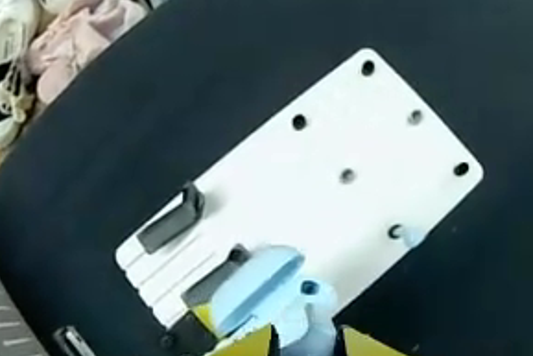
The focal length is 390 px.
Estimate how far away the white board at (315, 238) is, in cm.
32.5
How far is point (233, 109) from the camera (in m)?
0.34
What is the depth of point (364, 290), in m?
0.31
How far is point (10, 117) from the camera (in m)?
0.56
